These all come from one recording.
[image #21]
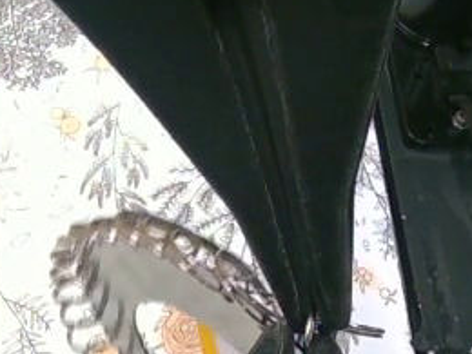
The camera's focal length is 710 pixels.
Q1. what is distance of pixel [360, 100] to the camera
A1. 0.097 meters.

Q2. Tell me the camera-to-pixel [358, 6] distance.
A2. 0.085 meters.

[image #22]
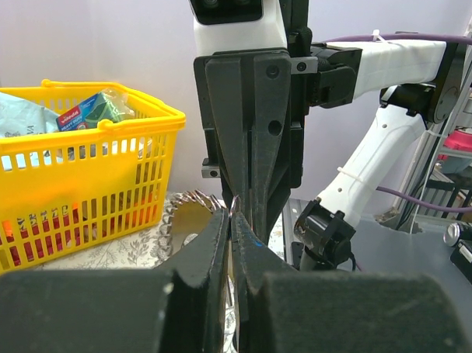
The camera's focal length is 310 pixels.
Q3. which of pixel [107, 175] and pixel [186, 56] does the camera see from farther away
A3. Pixel [186, 56].

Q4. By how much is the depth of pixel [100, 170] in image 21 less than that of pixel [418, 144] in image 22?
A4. 0.296 meters.

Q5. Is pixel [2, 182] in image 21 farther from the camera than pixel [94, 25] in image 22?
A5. Nope.

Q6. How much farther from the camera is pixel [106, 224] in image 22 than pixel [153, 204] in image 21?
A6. 0.159 meters.

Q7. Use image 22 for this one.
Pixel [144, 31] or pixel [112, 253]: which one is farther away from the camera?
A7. Pixel [144, 31].

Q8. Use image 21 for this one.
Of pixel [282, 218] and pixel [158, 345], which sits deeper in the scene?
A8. Pixel [158, 345].

